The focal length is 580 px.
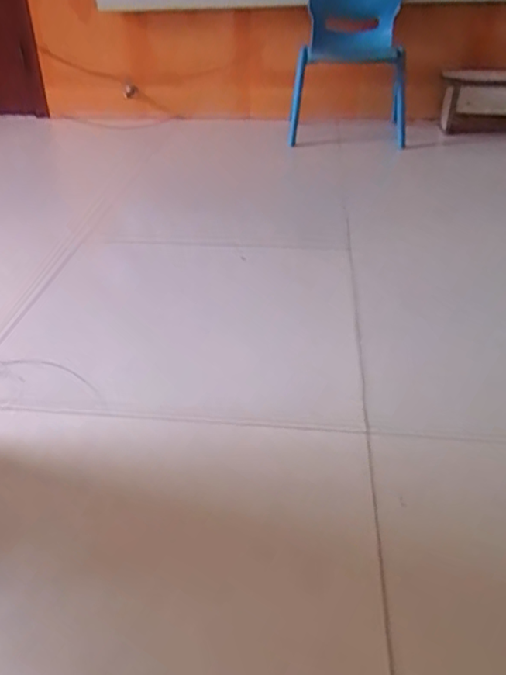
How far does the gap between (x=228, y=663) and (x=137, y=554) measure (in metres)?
0.157

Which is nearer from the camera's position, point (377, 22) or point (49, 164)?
point (377, 22)

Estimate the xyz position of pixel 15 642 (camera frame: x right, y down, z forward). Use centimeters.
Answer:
(-22.6, 29.2, 52.3)

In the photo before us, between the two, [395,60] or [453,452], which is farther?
[395,60]

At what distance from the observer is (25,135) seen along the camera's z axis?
2074 mm

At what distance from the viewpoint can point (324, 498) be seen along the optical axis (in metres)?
0.694

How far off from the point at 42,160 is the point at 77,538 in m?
1.778

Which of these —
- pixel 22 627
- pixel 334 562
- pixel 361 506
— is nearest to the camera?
pixel 22 627

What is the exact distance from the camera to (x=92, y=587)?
1.899 feet

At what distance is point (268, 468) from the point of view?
2.401 ft

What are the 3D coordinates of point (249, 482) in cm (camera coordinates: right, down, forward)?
(-0.4, 18.2, 71.6)

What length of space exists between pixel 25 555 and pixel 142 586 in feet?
0.456

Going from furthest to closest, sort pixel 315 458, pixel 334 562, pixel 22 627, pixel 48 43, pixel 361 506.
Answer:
1. pixel 48 43
2. pixel 315 458
3. pixel 361 506
4. pixel 334 562
5. pixel 22 627

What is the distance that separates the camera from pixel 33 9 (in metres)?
1.882

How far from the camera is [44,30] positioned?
1.903 m

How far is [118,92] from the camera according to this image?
6.653 feet

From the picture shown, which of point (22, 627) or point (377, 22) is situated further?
point (377, 22)

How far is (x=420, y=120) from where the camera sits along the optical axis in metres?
1.898

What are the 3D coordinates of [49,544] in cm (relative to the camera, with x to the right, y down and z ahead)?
(-22.7, 23.1, 62.2)

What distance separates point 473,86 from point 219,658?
74.11 inches

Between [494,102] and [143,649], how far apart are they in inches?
75.21

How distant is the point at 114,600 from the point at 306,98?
1.779 metres

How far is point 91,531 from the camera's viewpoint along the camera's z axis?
634 millimetres
